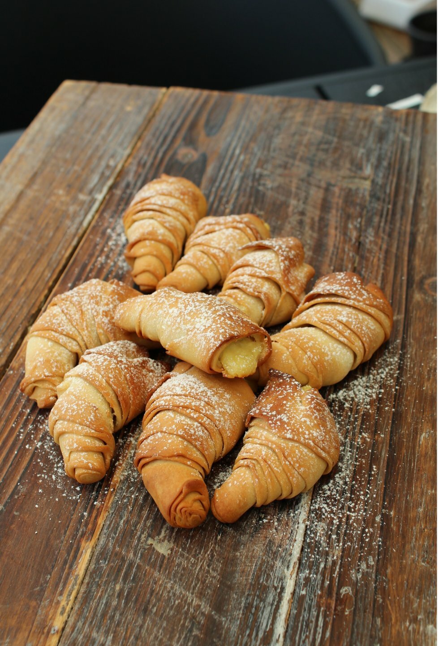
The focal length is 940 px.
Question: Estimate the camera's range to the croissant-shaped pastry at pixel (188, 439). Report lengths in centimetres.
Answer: 60.3 centimetres.

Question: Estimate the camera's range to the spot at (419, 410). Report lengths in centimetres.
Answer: 67.3 centimetres.

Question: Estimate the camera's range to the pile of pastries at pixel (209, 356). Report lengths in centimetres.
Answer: 61.3 centimetres.

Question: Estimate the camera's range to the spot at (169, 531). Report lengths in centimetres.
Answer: 61.0 centimetres.

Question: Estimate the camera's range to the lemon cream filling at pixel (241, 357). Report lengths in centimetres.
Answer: 63.0 centimetres.

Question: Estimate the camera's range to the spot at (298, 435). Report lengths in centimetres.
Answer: 60.7 centimetres.

